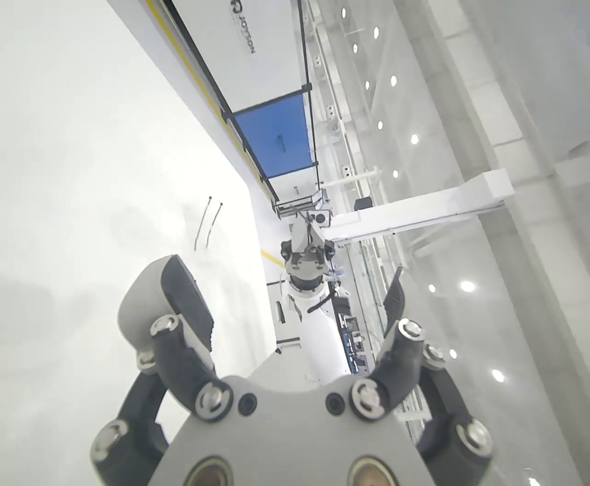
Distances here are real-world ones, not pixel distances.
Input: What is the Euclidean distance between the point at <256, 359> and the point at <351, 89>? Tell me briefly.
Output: About 631 cm apart.
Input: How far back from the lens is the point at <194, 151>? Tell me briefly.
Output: Roughly 44 cm.
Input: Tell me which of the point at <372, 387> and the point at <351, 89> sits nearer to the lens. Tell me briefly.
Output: The point at <372, 387>, it seems.
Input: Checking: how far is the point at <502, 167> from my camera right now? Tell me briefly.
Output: 238 cm.
